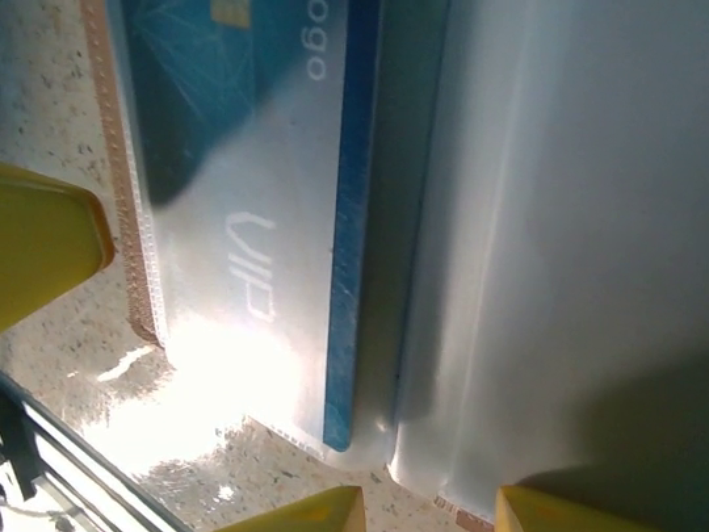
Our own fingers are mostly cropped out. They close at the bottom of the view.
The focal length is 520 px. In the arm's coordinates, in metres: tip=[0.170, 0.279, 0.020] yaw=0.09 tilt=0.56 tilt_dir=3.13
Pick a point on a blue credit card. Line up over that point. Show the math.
Blue credit card: at (250, 92)
Spot straight below the gripper: (445, 493)
Offset right in the image ≈ -0.029 m
Offset up in the image ≈ 0.070 m
Image right, in the arm's axes = (cos(yaw), sin(yaw)) = (cos(0.09), sin(0.09)) = (0.996, 0.090)
Image up, in the arm's axes = (-sin(yaw), cos(yaw)) = (-0.090, 0.996)
Move = offset right × image right + offset up × image up = -0.029 × (0.996, 0.090) + 0.070 × (-0.090, 0.996) = (-0.035, 0.067) m
Target = tip + move = (0.170, 0.279) + (-0.035, 0.067) = (0.135, 0.346) m
Length of the move = √((-0.035)² + 0.067²) = 0.076 m
Lined up before moving (within 0.02 m)? 0.076 ≥ 0.02, so no
